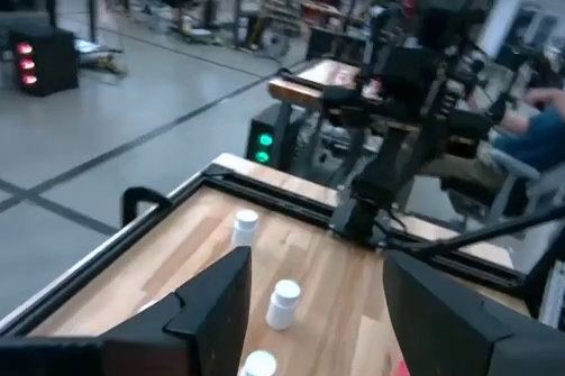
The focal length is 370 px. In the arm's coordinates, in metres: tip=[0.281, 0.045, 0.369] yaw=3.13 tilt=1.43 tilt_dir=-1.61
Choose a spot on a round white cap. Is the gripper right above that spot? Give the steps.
Round white cap: pixel (261, 364)
Going straight down, the gripper lands: below the image
Offset right in the image: about 0.020 m
Offset up in the image: about 0.193 m
Image right, in the arm's axes = (cos(yaw), sin(yaw)) = (cos(3.13), sin(3.13)) = (-1.000, 0.012)
Image up, in the arm's axes = (-sin(yaw), cos(yaw)) = (-0.012, -1.000)
Move = offset right * image right + offset up * image up = 0.020 * (-1.000, 0.012) + 0.193 * (-0.012, -1.000) = (-0.022, -0.193) m
Goal = tip + move = (0.281, 0.045) + (-0.022, -0.193) = (0.259, -0.148) m
Length of the move = sqrt((-0.022)^2 + (-0.193)^2) = 0.194 m
Lined up (within 0.02 m)? 0.194 >= 0.02, so no
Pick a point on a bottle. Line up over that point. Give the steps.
Bottle: pixel (285, 293)
Going straight down, the gripper lands: below the image
Offset right in the image: about 0.045 m
Offset up in the image: about 0.310 m
Image right, in the arm's axes = (cos(yaw), sin(yaw)) = (cos(3.13), sin(3.13)) = (-1.000, 0.012)
Image up, in the arm's axes = (-sin(yaw), cos(yaw)) = (-0.012, -1.000)
Move = offset right * image right + offset up * image up = 0.045 * (-1.000, 0.012) + 0.310 * (-0.012, -1.000) = (-0.049, -0.309) m
Goal = tip + move = (0.281, 0.045) + (-0.049, -0.309) = (0.232, -0.264) m
Length of the move = sqrt((-0.049)^2 + (-0.309)^2) = 0.313 m
Lined up already (within 0.02 m)? 0.313 >= 0.02, so no
